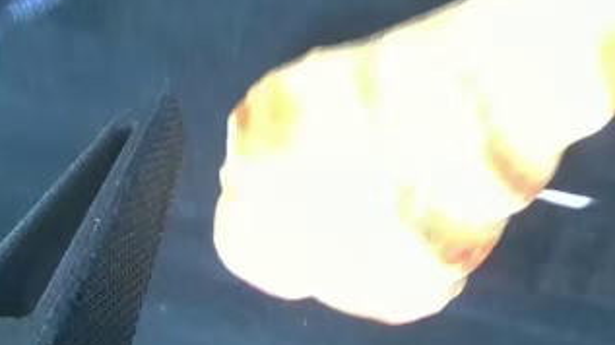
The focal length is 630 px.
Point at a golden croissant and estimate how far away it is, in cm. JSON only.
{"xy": [400, 136], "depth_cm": 15.3}
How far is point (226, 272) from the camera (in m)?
0.25
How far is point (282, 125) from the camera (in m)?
0.16
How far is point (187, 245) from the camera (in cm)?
24.4
